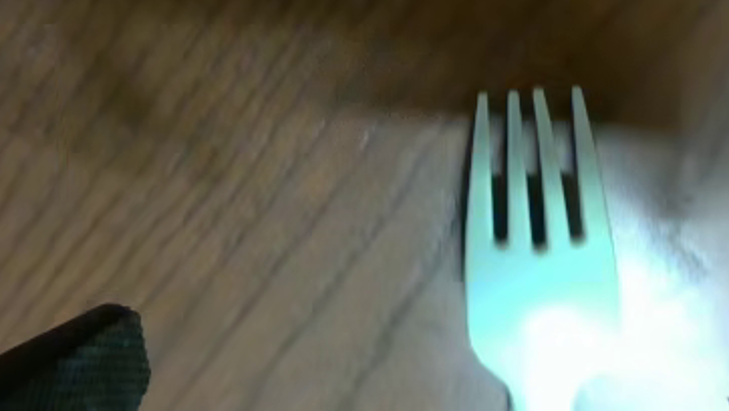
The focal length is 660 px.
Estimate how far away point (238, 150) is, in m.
0.12
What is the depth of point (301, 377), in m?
0.13
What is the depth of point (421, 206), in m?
0.12
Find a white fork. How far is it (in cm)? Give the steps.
Pixel: (542, 289)
Opposite edges: (466, 290), (617, 290)
Span in the image = 617 - 466 = 151 px
Actual span ~ 2.4 cm
Distance from the camera = focal length * actual span / span in the image = 660 * 2.4 / 151 = 10.5 cm
